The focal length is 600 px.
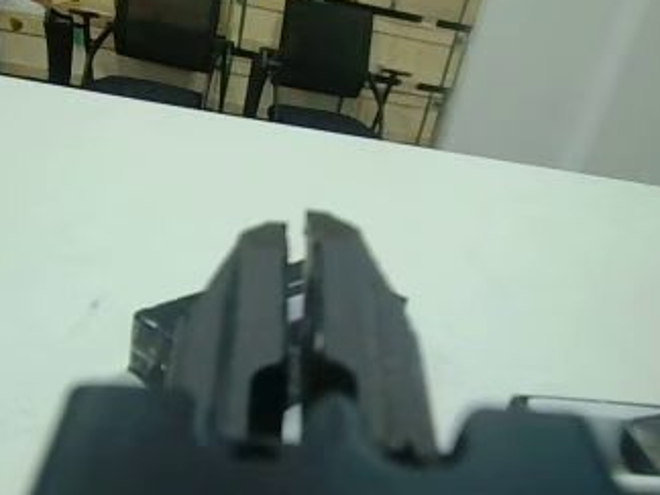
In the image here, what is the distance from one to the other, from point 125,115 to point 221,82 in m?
2.545

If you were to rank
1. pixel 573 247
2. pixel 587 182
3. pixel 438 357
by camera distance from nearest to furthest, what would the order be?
pixel 438 357
pixel 573 247
pixel 587 182

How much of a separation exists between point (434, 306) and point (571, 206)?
33.4cm

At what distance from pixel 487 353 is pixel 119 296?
0.176 m

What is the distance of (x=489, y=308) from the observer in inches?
13.52

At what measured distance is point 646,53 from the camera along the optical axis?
2.885m

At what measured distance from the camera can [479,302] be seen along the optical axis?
347mm

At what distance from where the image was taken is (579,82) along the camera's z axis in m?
2.973

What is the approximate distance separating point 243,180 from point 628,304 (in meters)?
0.278

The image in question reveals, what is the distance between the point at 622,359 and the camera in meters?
0.321

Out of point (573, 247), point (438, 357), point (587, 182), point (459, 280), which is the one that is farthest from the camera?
point (587, 182)

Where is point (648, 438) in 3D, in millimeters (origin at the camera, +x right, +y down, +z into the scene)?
(112, 68, 215)

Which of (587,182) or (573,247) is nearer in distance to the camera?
(573,247)

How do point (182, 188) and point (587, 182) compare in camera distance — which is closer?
point (182, 188)

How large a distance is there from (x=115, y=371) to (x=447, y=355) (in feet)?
0.494

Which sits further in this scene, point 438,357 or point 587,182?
point 587,182

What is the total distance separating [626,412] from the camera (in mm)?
229

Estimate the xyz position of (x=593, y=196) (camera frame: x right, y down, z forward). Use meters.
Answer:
(0.281, -0.053, 0.668)

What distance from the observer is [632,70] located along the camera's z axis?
9.578 feet

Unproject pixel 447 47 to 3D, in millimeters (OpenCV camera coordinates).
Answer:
(591, -1013, 3187)

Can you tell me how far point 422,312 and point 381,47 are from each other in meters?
3.078

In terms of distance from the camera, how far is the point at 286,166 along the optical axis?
0.527 metres

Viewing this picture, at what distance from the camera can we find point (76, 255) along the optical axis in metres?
0.291
